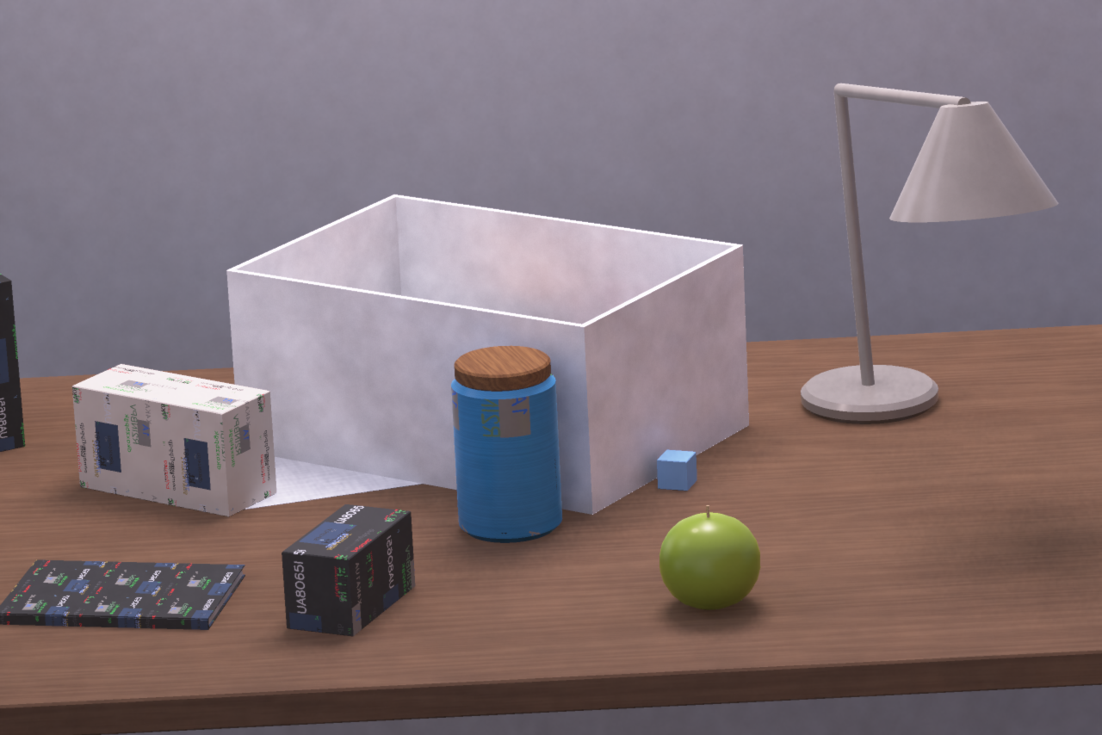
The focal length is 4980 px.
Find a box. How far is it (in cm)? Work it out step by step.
Pixel: (175, 440)
Edge pixels: (74, 422), (273, 458)
Size in the image = sqrt((273 - 74)**2 + (458 - 422)**2) = 202 px
Real size ~ 18.4 cm
Distance from the camera = focal length * real size / size in the image = 4980 * 18.4 / 202 = 453.6 cm
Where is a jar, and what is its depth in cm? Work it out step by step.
Pixel: (506, 444)
Edge pixels: (501, 346), (511, 542)
Size in the image = sqrt((511 - 501)**2 + (542 - 346)**2) = 196 px
Real size ~ 16.8 cm
Distance from the camera = focal length * real size / size in the image = 4980 * 16.8 / 196 = 426.9 cm
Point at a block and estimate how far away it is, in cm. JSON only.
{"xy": [677, 470], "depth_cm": 433.4}
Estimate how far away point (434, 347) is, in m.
4.335
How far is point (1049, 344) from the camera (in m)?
4.676
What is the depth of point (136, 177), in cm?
491.8
